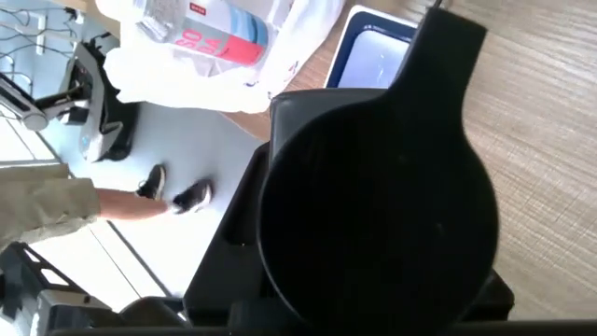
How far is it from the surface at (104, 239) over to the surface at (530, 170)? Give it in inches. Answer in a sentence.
Going straight from the surface at (104, 239) to the surface at (530, 170) covers 92.5 inches.

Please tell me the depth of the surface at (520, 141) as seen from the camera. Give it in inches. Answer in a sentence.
Measured from the camera, the surface at (520, 141) is 9.4 inches away.

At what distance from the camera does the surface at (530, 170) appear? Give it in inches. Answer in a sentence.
As far as I can tell, the surface at (530, 170) is 9.4 inches from the camera.

